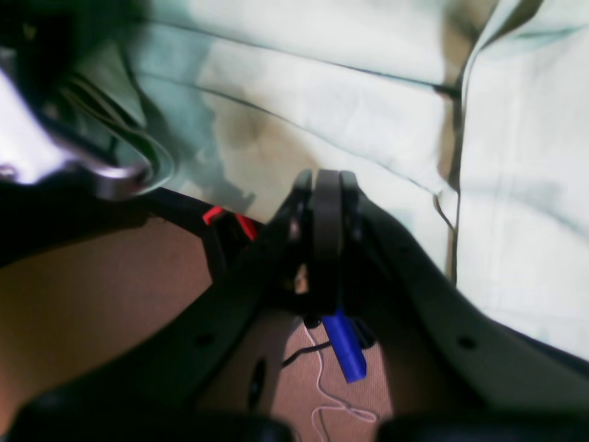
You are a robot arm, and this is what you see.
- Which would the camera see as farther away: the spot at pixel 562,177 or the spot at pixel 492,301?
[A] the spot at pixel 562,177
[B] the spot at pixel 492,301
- B
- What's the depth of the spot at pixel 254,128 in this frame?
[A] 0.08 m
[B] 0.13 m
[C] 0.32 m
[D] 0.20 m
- D
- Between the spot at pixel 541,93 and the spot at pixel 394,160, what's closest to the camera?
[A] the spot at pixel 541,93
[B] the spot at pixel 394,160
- A
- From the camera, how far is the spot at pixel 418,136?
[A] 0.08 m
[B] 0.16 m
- B
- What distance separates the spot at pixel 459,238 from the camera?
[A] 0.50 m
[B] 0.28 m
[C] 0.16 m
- C
